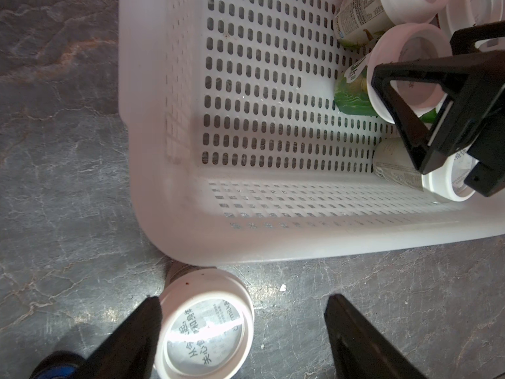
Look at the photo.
Prompt: Pushing the pale perforated basket at (150, 123) from its right side in the image, would it travel toward the middle or the edge of the photo?
Response: The edge.

Prompt: To set a sponge in the opposite half of the image from the part of the pale perforated basket at (150, 123), should the robot put it in the left or right half?
Response: Right.

